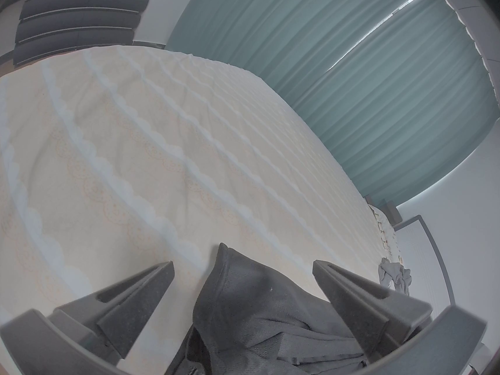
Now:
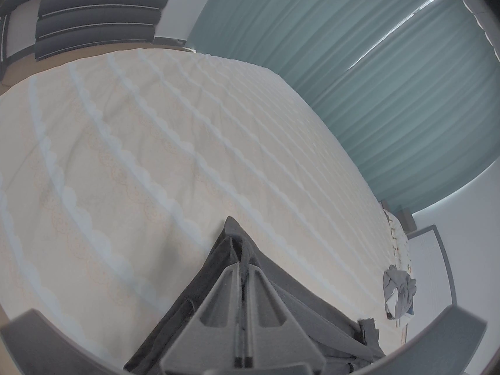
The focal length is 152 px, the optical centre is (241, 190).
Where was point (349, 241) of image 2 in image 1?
[345, 240]
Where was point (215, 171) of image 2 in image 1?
[210, 179]
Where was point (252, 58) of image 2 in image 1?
[232, 61]
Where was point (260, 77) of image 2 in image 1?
[243, 79]
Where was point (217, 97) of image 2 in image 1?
[203, 97]
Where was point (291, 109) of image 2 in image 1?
[275, 110]
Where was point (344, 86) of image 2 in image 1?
[324, 87]
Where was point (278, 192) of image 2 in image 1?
[277, 197]
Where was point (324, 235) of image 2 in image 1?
[325, 238]
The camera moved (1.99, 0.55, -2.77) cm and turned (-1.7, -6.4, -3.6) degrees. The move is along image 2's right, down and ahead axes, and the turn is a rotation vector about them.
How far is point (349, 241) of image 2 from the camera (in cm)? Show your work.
Match in image 1: (345, 240)
Lens distortion: too large to triangulate
Depth: about 35.9 cm
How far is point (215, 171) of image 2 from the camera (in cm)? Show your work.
Match in image 1: (210, 179)
Lens distortion: small
With the camera's turn undone = (210, 179) rotated by (1.7, 6.4, 3.6) degrees = (228, 173)
Parallax in x = 228 - 215 = 13 px
Pixels from centre = 228 - 241 = -13 px
Depth = (focal length * move right - pixels from centre * move ahead) / parallax = (152 * 1.99 - (-13) * (-2.77)) / 13 = (302.48 - 36.01) / 13 = 266.47 / 13 = 20.5 cm
